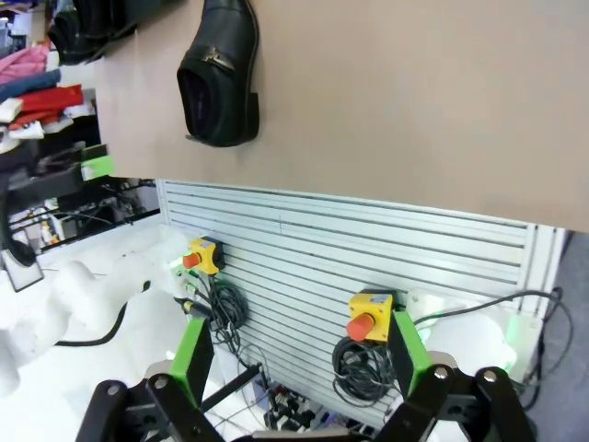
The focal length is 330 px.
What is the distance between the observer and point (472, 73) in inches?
11.05

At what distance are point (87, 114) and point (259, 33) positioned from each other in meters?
1.872

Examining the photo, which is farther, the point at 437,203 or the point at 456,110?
the point at 437,203

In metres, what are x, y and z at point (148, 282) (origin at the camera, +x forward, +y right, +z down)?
(0.867, -0.409, 0.153)

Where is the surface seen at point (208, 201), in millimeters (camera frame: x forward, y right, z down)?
(858, -227, -69)

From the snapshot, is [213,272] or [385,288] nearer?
[385,288]

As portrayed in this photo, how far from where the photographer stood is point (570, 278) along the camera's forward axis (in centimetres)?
92.0

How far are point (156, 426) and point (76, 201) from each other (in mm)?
3084

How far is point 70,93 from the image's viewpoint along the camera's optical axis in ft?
5.027

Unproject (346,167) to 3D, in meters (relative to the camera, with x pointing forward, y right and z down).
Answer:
(0.413, 0.065, -0.076)

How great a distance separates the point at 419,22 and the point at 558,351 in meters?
1.404

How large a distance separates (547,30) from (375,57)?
19.8cm

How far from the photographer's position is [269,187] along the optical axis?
1.672 ft

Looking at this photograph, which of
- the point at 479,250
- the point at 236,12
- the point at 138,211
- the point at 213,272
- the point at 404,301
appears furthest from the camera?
the point at 138,211

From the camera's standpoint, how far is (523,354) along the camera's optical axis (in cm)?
42.7

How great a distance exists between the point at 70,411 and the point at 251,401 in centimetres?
128.5

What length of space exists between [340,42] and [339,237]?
359 millimetres

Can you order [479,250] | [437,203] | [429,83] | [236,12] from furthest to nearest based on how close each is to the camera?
[479,250]
[236,12]
[437,203]
[429,83]

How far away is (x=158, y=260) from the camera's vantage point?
882mm

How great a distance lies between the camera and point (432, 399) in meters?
0.083

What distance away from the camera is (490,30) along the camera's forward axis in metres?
0.251

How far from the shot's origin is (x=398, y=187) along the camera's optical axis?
1.235 ft
